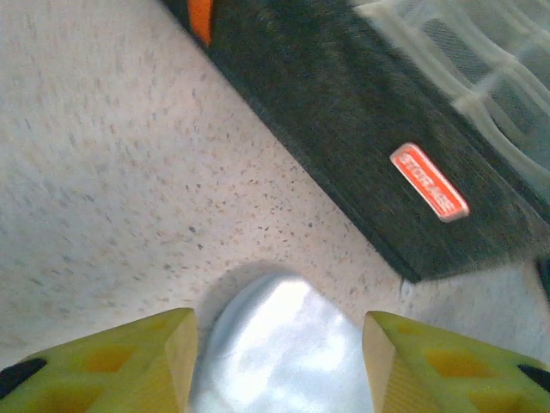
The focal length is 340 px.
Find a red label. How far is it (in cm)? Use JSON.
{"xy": [428, 181], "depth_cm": 17.8}
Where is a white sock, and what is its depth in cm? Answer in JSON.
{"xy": [275, 361], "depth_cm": 19.1}
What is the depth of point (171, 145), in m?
0.221
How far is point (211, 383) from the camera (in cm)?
17.7
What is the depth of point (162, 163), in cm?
21.5
